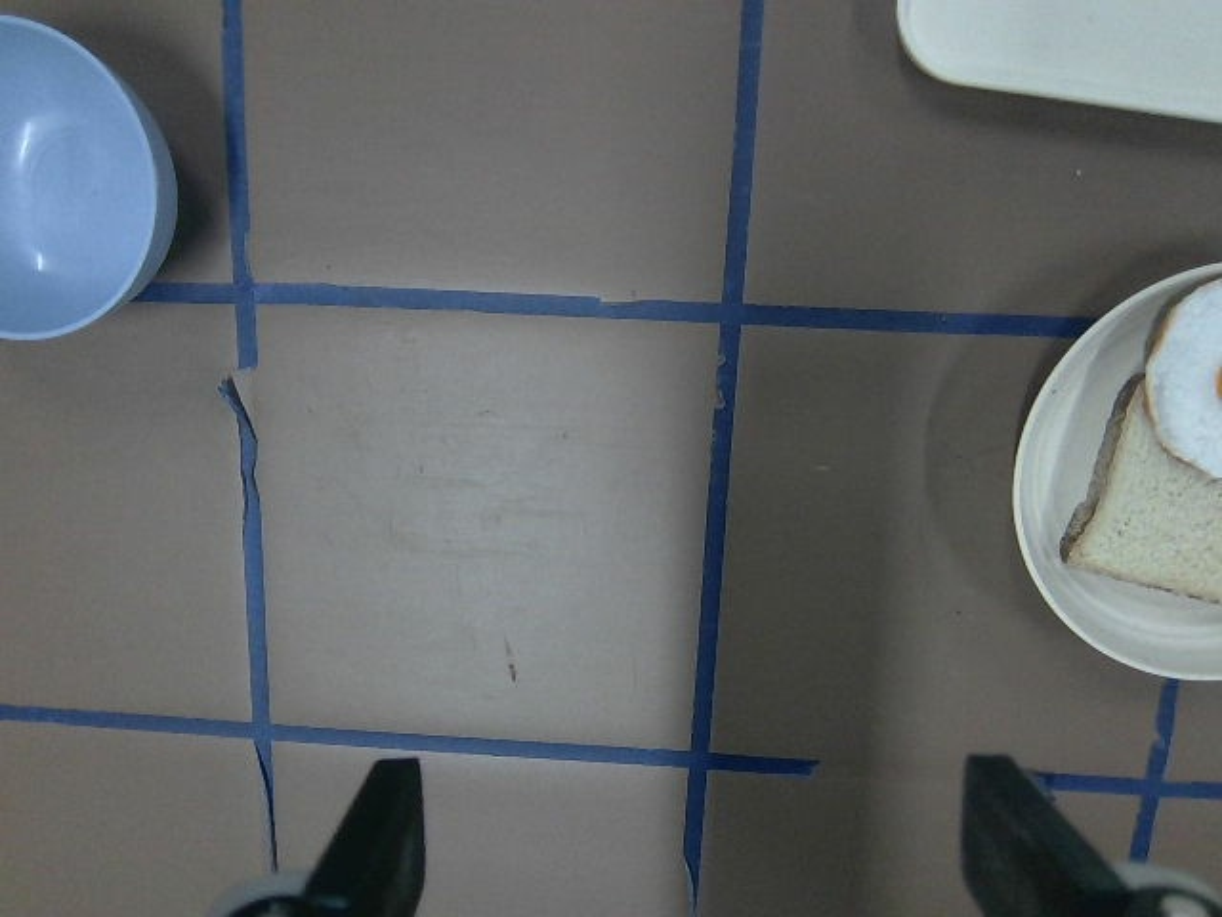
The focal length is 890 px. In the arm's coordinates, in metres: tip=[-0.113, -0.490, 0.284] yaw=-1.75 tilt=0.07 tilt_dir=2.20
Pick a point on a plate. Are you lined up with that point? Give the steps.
Plate: at (1159, 631)
Where the gripper would land: (670, 482)
Offset right in the image ~ 0.243 m
Offset up in the image ~ -0.079 m
Image right, in the arm's axes = (cos(yaw), sin(yaw)) = (cos(-1.75), sin(-1.75)) = (-0.178, -0.984)
Image up, in the arm's axes = (-sin(yaw), cos(yaw)) = (0.984, -0.178)
Move = offset right * image right + offset up * image up = 0.243 * (-0.178, -0.984) + (-0.079) * (0.984, -0.178) = (-0.121, -0.225) m
Target = tip + move = (-0.113, -0.490) + (-0.121, -0.225) = (-0.234, -0.715) m
Distance to move = sqrt((-0.121)**2 + (-0.225)**2) = 0.255 m
Lined up (within 0.02 m)? 0.255 >= 0.02, so no
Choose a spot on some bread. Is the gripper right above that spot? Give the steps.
Bread: at (1148, 520)
Where the gripper would land: (670, 482)
Offset right in the image ~ 0.225 m
Offset up in the image ~ -0.018 m
Image right, in the arm's axes = (cos(yaw), sin(yaw)) = (cos(-1.75), sin(-1.75)) = (-0.178, -0.984)
Image up, in the arm's axes = (-sin(yaw), cos(yaw)) = (0.984, -0.178)
Move = offset right * image right + offset up * image up = 0.225 * (-0.178, -0.984) + (-0.018) * (0.984, -0.178) = (-0.058, -0.218) m
Target = tip + move = (-0.113, -0.490) + (-0.058, -0.218) = (-0.171, -0.708) m
Distance to move = sqrt((-0.058)**2 + (-0.218)**2) = 0.226 m
Lined up (within 0.02 m)? 0.226 >= 0.02, so no
